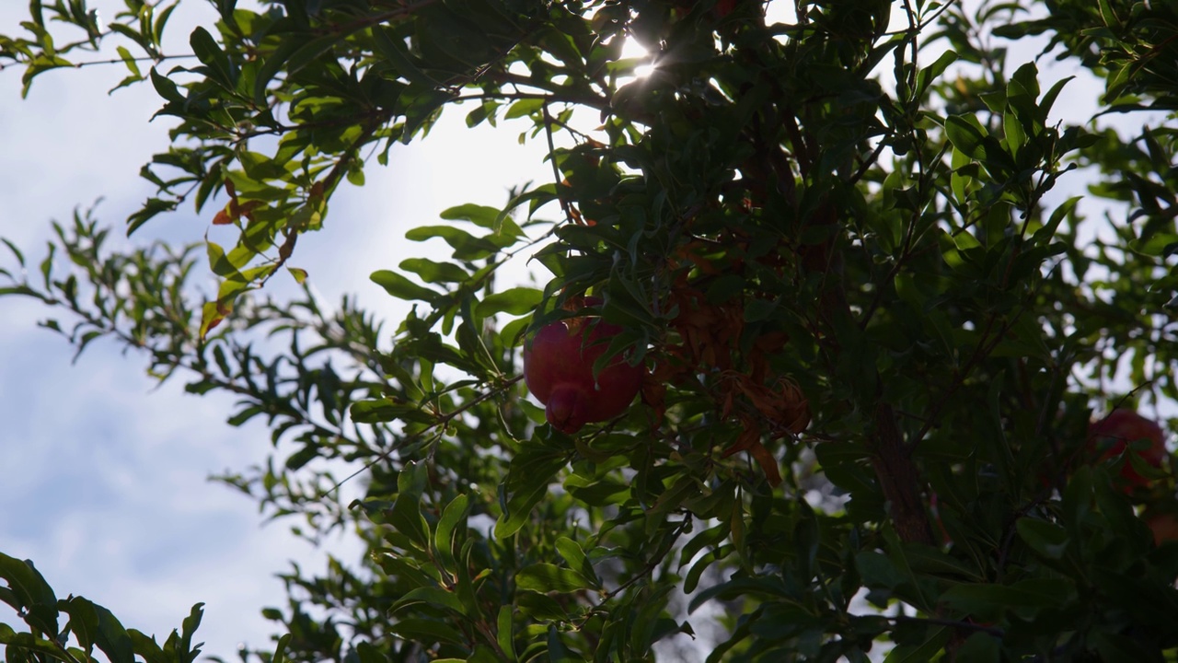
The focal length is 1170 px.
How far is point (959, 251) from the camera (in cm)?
72.5
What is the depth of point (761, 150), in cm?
76.4
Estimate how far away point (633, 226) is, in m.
0.646
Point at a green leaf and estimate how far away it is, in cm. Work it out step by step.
Location: (457, 240)
Opposite edges: (405, 233), (509, 244)
Span in pixels = sqrt((509 - 405)^2 + (244 - 233)^2) = 105 px
True span ≈ 6.9 cm
Distance = focal length * true span / span in pixels = 1170 * 6.9 / 105 = 76.9 cm
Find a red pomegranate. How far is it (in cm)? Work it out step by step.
Location: (575, 376)
Opposite edges: (539, 331), (615, 415)
Span in pixels = sqrt((615 - 539)^2 + (415 - 331)^2) = 113 px
True span ≈ 6.8 cm
Distance = focal length * true span / span in pixels = 1170 * 6.8 / 113 = 70.4 cm
